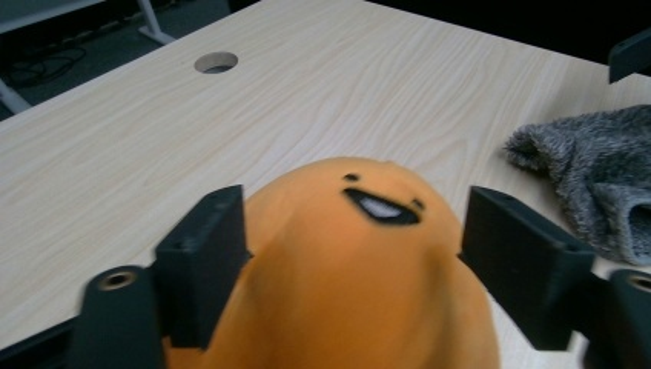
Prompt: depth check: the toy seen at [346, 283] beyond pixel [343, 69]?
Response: No.

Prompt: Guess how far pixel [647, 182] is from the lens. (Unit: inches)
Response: 8.6in.

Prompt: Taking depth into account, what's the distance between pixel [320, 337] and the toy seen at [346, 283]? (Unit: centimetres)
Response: Roughly 1.5cm in a straight line.

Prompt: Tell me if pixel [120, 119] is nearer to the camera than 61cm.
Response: Yes.

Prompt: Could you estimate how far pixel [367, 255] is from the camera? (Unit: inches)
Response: About 3.5in from the camera.

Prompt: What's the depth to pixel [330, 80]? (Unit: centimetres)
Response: Approximately 34.7cm.

